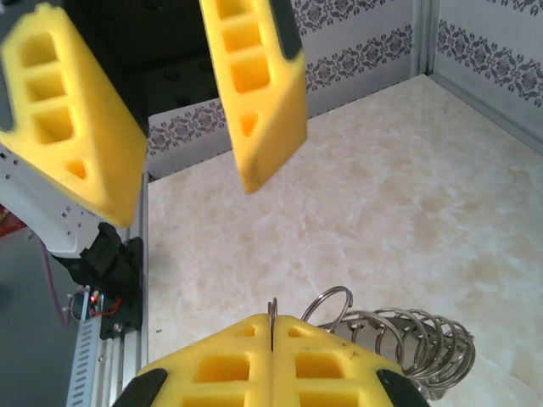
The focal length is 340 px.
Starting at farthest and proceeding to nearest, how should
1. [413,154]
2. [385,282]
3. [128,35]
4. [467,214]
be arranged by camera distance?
[413,154] → [467,214] → [385,282] → [128,35]

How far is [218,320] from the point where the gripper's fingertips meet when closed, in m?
0.45

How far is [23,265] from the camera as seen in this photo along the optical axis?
72.0 cm

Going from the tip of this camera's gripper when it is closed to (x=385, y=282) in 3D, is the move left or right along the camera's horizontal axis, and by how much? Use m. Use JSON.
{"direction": "right", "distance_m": 0.163}

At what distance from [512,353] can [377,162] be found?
1.209ft

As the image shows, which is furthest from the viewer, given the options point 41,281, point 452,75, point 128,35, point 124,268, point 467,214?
point 452,75

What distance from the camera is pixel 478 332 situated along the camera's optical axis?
40.5 cm

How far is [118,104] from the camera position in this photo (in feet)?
0.39

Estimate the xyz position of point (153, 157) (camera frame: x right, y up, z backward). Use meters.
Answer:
(-0.285, 0.120, -0.806)

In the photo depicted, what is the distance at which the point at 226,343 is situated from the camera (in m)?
0.07

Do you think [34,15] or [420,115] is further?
[420,115]

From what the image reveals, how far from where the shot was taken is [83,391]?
1.617 feet

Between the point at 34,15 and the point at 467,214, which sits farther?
the point at 467,214

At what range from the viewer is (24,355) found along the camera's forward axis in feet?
1.85

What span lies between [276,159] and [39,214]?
428 mm

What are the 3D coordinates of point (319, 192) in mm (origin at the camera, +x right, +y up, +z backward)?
(89, 27, -627)

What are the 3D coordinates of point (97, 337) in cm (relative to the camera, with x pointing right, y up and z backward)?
(-28.9, -21.7, -54.8)

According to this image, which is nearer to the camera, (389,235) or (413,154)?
(389,235)

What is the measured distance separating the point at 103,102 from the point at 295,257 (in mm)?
466

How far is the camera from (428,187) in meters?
0.57

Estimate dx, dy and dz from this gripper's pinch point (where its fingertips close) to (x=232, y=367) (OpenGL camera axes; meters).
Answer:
(-0.009, 0.001, 0.022)

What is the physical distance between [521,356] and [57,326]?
70.0 centimetres

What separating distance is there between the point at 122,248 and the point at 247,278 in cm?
22.4

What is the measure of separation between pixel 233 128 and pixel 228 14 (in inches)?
1.46

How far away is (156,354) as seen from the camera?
49.8cm

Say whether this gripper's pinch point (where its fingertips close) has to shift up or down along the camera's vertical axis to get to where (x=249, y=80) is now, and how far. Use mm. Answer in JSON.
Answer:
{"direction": "up", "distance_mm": 72}

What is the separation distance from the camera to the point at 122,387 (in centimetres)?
48.2
